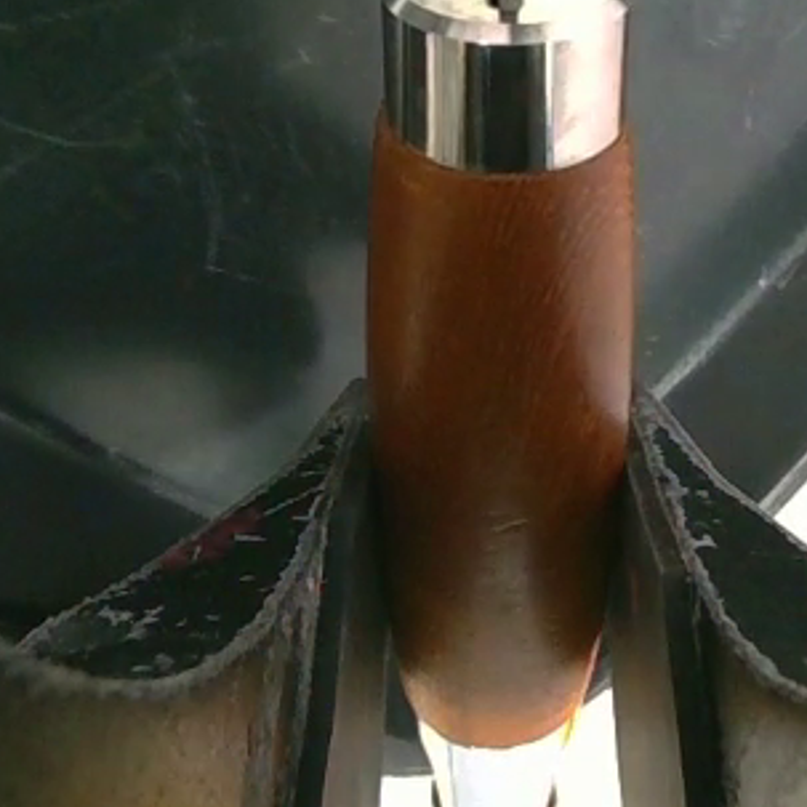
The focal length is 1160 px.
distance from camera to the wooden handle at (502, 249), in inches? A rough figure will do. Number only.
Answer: 4
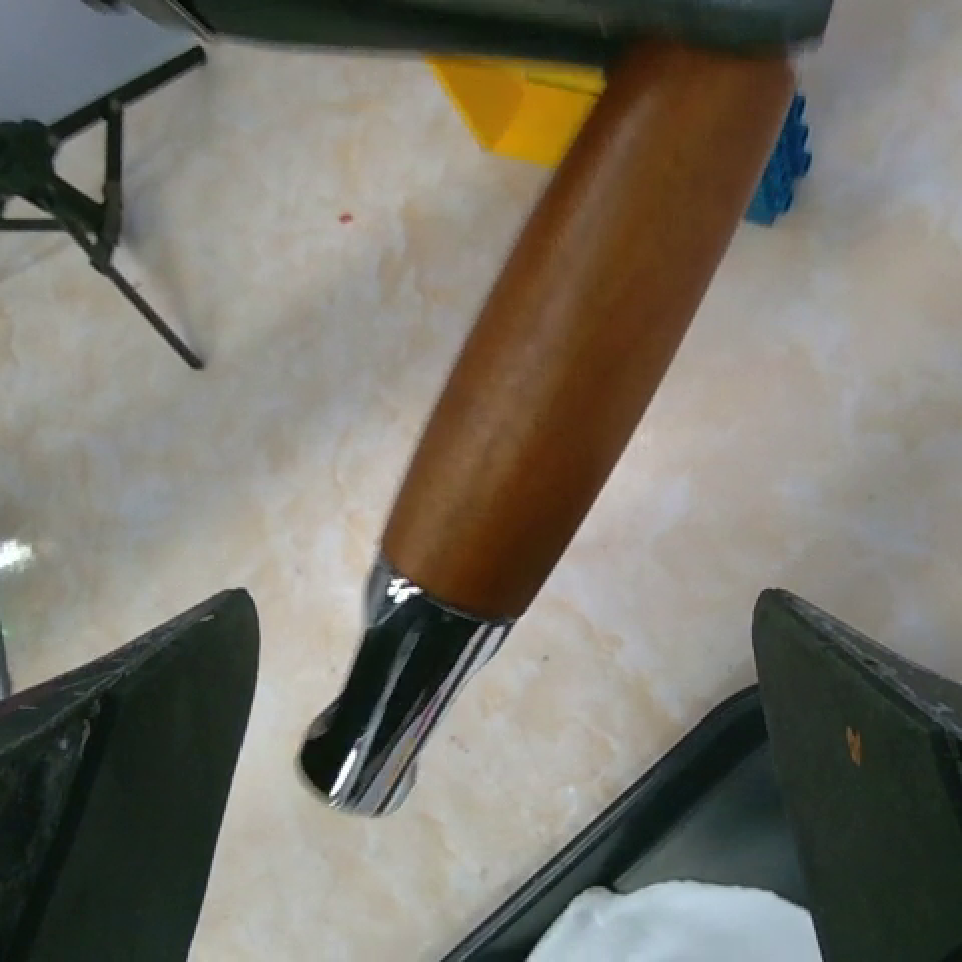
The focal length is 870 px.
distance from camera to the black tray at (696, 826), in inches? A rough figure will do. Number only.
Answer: 11
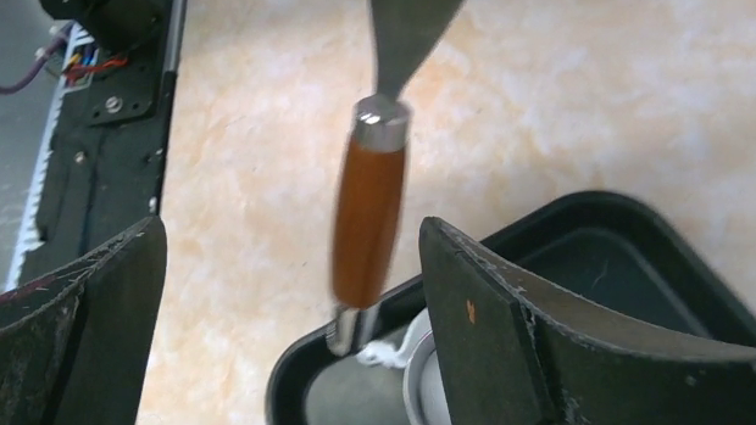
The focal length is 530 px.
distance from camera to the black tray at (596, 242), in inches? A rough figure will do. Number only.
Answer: 12
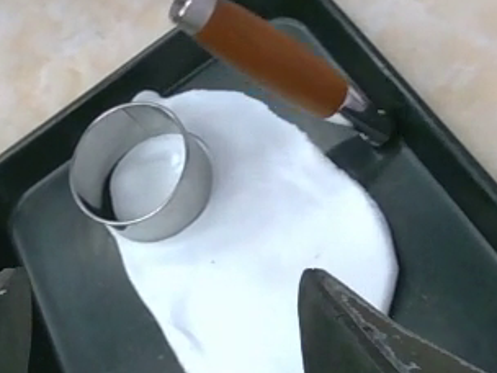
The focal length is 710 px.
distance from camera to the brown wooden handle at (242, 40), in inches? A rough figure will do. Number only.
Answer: 11
